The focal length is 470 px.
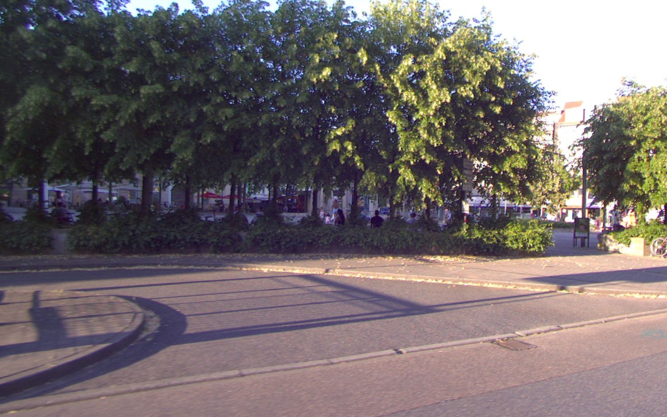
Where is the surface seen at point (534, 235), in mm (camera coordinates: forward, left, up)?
(15496, -6792, -881)

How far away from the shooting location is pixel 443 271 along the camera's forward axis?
10553 millimetres

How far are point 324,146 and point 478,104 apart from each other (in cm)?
493

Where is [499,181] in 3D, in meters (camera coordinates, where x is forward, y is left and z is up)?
(15.29, -5.51, 0.87)

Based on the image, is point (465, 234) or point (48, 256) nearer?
point (48, 256)

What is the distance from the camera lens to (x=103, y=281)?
8.96 meters

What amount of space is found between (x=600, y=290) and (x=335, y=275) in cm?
540

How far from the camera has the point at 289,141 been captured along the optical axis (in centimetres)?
1376

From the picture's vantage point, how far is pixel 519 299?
8336 millimetres

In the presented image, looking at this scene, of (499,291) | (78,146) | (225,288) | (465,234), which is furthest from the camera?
(465,234)

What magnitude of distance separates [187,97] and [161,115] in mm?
3309

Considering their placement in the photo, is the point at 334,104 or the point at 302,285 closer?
the point at 302,285

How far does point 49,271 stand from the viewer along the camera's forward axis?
33.7ft

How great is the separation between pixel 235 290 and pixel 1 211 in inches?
359

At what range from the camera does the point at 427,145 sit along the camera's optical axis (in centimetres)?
1357

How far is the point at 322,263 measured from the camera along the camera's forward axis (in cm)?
1121

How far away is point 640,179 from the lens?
1744 centimetres

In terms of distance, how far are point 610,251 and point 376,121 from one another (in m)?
10.1

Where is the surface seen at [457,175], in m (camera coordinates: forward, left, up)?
(14.96, -4.03, 1.03)

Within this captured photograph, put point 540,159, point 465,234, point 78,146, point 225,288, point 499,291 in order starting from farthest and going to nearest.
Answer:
point 540,159 → point 465,234 → point 78,146 → point 499,291 → point 225,288

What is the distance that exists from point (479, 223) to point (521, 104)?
13.3ft

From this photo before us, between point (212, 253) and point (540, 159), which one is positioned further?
point (540, 159)

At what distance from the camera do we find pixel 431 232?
49.4 ft
